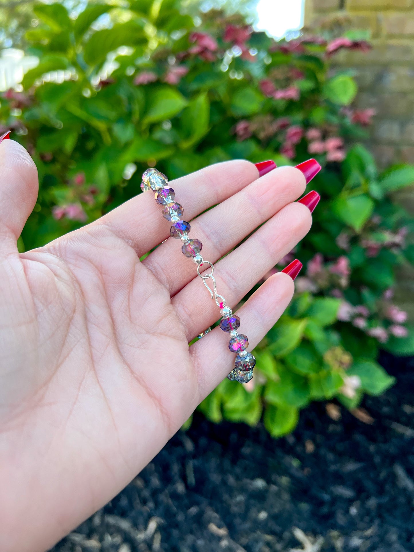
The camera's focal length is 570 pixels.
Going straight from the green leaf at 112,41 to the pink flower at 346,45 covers 32.0 centimeters.
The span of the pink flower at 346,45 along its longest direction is 6.1 centimeters.
